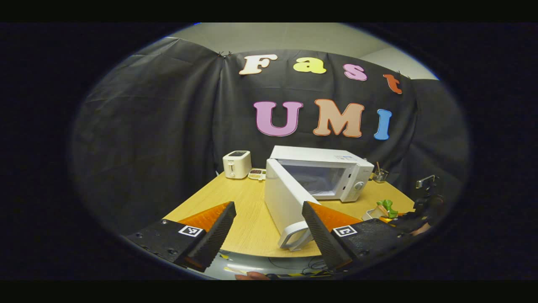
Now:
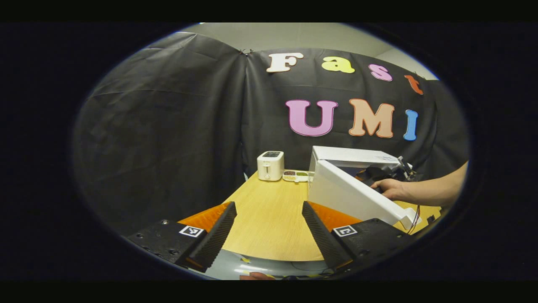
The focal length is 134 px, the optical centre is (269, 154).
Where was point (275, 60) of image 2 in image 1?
[250, 62]
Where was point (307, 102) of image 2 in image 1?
[274, 104]
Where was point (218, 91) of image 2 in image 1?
[190, 94]
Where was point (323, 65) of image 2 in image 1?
[295, 66]
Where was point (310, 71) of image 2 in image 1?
[281, 72]
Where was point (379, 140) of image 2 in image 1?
[346, 139]
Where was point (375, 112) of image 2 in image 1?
[342, 111]
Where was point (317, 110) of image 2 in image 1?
[282, 110]
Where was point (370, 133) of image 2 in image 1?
[336, 132]
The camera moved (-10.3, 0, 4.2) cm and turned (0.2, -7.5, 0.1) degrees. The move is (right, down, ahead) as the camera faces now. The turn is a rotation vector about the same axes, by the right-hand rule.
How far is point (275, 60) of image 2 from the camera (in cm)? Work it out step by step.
Same point in image 1: (250, 62)
Lens distortion: too large to triangulate
Depth ≈ 72.7 cm
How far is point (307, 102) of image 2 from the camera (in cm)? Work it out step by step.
Same point in image 1: (274, 104)
Lens distortion: too large to triangulate
Depth ≈ 76.4 cm
